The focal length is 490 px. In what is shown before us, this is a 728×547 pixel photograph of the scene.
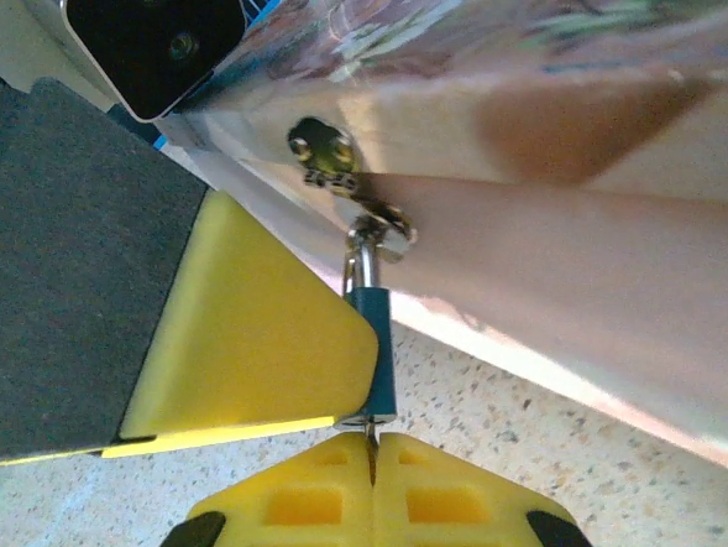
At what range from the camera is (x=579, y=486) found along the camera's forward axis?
13.5 cm

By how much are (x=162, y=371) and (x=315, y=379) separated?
23mm

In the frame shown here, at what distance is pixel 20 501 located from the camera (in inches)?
12.48

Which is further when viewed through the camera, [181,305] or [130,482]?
[130,482]

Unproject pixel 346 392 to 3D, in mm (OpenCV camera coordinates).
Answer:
(-3, 19, 78)

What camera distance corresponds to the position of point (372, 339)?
83 mm

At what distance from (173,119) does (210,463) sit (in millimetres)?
162

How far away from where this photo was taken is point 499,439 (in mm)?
156

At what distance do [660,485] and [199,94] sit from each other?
0.164 meters

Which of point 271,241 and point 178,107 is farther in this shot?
point 178,107

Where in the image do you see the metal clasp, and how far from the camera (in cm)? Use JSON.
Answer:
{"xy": [372, 225], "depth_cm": 10.1}

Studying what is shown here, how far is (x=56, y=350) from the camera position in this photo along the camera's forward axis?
61mm

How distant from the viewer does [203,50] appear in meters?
0.130

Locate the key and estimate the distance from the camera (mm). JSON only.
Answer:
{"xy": [372, 435], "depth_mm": 87}

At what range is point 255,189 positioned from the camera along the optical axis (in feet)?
0.534

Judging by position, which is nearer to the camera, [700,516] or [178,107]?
[700,516]

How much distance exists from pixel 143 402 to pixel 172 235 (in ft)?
0.071

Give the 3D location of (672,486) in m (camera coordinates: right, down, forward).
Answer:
(0.080, 0.055, 0.123)

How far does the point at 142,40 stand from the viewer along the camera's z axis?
0.114m
